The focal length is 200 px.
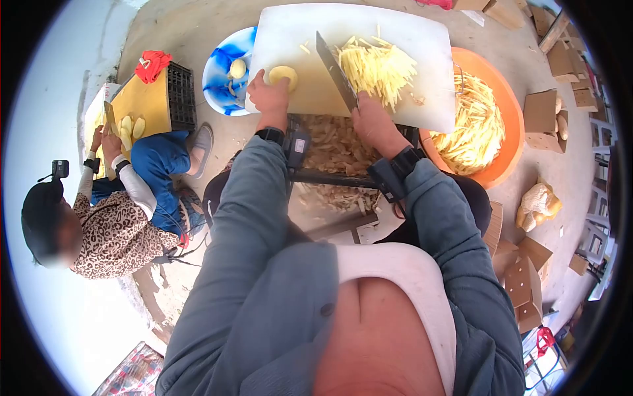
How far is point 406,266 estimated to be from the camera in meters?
0.209

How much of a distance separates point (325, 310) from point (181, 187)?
0.983 meters

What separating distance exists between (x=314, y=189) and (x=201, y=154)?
0.508 meters

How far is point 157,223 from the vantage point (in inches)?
22.05

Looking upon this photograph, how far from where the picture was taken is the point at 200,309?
0.494ft

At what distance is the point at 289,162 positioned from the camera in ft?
1.137

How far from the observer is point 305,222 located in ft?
2.693

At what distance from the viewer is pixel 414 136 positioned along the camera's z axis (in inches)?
17.98

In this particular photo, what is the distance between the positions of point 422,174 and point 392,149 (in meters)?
0.063

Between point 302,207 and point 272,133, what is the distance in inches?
19.83

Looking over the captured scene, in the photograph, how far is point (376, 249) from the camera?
246 mm

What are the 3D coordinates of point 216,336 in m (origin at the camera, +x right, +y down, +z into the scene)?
(-0.084, 0.125, 0.128)

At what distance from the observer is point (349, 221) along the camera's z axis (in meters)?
0.783

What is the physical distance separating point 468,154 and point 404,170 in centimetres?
45.6

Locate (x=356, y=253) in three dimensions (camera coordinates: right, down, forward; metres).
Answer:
(0.054, 0.075, 0.242)

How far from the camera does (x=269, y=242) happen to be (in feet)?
0.920

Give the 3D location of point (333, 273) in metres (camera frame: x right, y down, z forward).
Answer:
(0.022, 0.088, 0.209)
